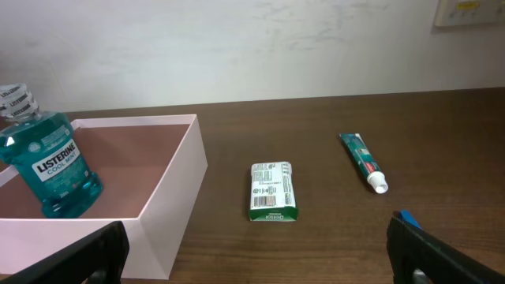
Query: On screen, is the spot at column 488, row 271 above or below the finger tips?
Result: below
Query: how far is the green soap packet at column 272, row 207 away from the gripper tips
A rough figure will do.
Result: 202 millimetres
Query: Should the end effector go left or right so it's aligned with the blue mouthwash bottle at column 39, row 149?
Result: left
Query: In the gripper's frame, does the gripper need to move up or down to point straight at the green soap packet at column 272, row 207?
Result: down
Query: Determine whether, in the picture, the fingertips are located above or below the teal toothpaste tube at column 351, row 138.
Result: below
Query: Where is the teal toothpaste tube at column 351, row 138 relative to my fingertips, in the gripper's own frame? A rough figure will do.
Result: right 164 millimetres, down 99 millimetres, forward 313 millimetres
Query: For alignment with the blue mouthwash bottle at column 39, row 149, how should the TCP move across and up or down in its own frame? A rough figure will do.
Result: left 242 millimetres, down 58 millimetres
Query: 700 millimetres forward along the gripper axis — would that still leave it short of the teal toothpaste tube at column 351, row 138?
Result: no
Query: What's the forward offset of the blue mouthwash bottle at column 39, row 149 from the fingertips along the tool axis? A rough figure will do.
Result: 186 millimetres
